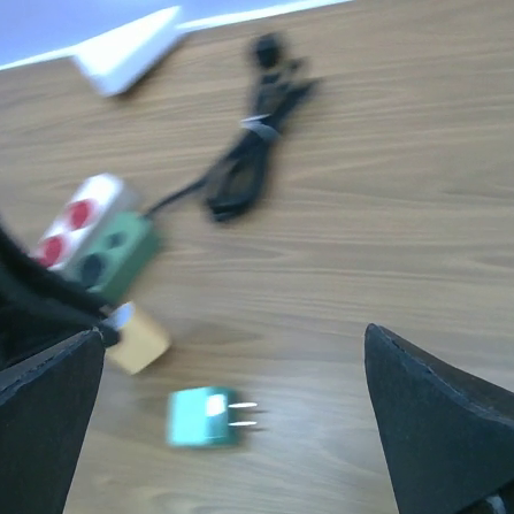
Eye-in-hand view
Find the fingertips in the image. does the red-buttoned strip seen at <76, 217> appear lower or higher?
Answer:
Higher
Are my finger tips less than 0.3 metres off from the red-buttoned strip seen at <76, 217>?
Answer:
Nope
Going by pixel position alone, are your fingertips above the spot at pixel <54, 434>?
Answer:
Yep
